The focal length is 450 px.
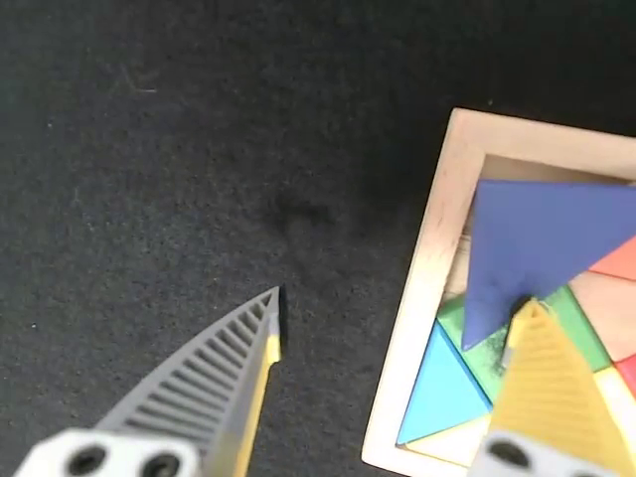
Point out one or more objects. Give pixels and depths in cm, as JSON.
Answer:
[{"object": "blue triangle", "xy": [547, 234], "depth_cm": 11.0}]

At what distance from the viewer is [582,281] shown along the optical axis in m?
0.119

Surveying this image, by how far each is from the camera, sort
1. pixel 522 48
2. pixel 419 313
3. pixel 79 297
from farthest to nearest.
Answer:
pixel 79 297
pixel 419 313
pixel 522 48

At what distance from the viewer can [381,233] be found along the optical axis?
12.7cm

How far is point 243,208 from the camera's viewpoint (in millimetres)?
132

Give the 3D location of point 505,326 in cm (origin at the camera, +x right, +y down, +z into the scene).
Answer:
(5.4, 2.5, 12.3)

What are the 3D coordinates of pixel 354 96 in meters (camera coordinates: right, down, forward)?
(0.012, -0.035, 0.116)

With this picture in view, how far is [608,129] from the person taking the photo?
108 mm

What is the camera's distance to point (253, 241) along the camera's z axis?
0.135 metres

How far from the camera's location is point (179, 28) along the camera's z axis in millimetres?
118

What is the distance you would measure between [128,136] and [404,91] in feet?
0.257

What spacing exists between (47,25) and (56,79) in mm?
14

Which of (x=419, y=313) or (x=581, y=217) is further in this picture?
(x=419, y=313)

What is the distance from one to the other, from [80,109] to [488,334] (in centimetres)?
13.2

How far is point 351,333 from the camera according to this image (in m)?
0.140

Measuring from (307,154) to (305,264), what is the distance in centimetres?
3.3

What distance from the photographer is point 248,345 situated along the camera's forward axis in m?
0.106
